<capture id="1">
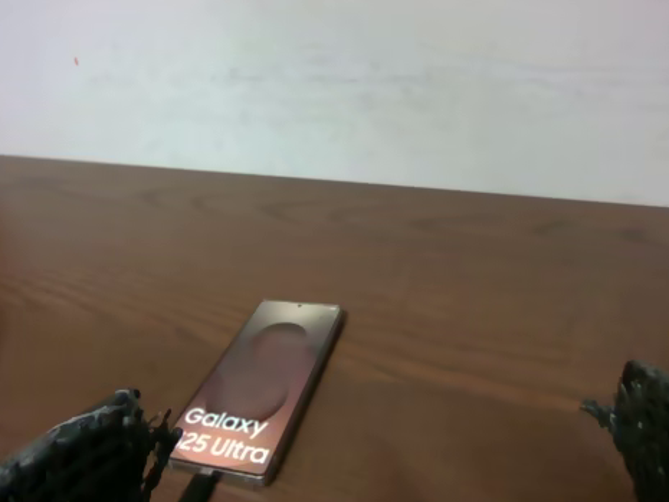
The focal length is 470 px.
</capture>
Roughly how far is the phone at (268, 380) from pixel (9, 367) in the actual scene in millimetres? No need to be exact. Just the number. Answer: 214
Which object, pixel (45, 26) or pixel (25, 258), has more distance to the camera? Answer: pixel (45, 26)
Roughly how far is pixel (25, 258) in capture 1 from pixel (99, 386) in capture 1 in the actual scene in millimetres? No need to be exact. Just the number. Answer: 265
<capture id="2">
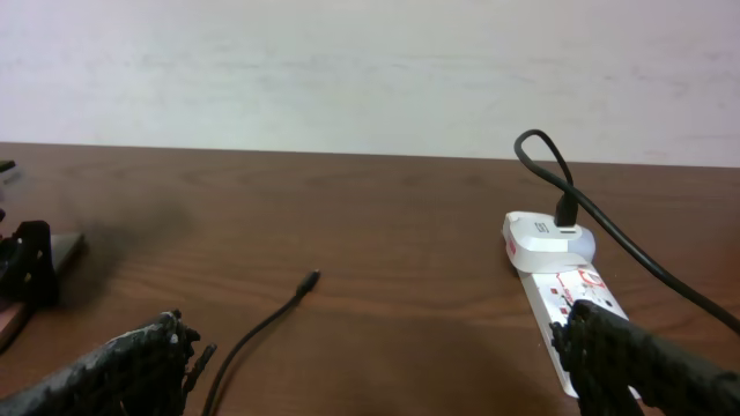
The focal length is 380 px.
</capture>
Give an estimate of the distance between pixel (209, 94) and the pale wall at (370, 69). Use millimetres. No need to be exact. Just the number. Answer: 257
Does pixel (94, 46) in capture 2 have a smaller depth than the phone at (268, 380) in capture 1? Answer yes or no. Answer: No.
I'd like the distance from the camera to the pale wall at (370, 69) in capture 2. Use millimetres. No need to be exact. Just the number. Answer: 538
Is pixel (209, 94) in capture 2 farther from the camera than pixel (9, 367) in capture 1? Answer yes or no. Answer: Yes.
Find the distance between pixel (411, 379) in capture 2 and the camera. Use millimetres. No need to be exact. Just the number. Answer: 265
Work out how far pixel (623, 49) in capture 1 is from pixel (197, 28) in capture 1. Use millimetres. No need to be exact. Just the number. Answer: 508
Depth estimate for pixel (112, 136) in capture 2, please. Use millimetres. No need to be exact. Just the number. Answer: 649
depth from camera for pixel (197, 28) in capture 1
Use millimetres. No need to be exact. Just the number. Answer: 616
